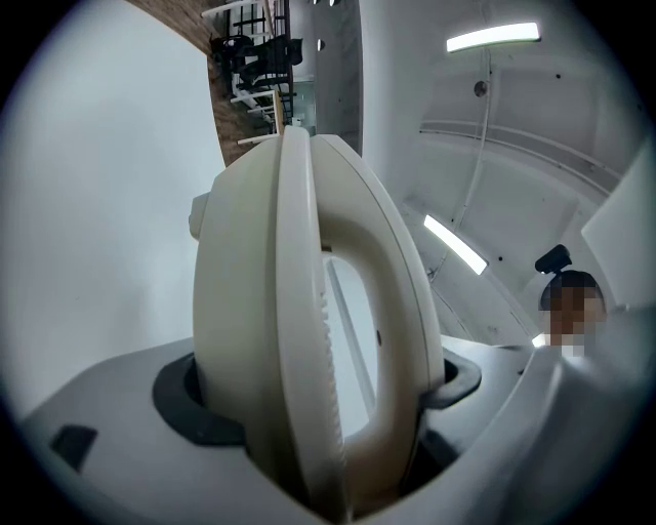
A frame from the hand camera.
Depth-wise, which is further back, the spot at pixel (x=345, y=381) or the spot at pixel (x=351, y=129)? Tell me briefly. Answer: Probably the spot at pixel (x=351, y=129).
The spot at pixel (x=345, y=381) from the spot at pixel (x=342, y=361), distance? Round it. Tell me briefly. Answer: Approximately 0.3 m.
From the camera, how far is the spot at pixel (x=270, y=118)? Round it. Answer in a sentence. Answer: The spot at pixel (x=270, y=118) sits about 3.7 m away.
